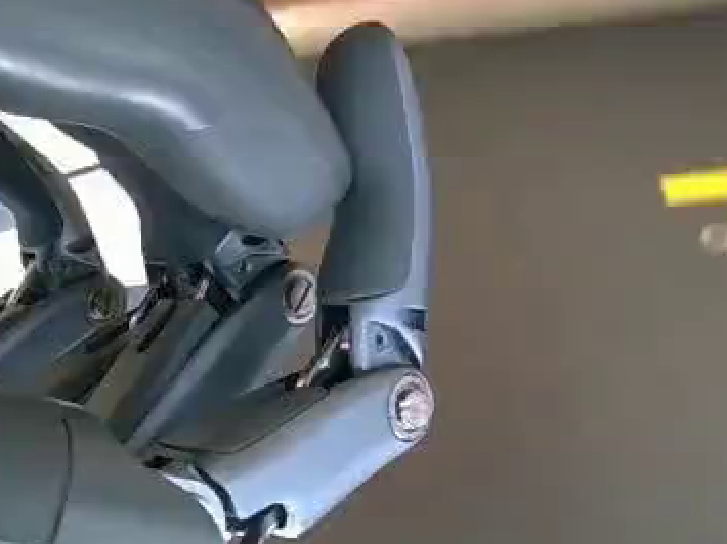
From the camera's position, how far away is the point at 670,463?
0.791 ft

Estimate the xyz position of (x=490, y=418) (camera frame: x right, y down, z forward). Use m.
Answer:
(0.036, 0.042, 0.258)

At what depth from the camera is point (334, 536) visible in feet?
0.788

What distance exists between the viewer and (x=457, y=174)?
0.327 m

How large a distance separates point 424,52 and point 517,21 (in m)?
0.042

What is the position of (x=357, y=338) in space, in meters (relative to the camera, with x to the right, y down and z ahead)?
(-0.001, 0.010, 0.130)

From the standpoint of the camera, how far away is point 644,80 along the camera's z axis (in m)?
0.348

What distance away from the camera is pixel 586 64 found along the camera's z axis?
360 millimetres

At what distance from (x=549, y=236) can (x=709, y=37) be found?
130 mm

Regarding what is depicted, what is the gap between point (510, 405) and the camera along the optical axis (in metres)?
0.259

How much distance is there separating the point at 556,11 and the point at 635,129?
0.078 meters

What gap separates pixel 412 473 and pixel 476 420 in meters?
0.024

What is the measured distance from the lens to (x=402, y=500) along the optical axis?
9.64 inches

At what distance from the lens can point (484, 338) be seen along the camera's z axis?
277mm

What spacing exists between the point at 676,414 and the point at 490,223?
0.301 feet

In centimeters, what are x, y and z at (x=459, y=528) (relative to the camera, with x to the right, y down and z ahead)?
(2.5, 6.8, 23.8)

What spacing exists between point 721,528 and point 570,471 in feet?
0.130

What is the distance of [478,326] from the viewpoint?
0.280 m
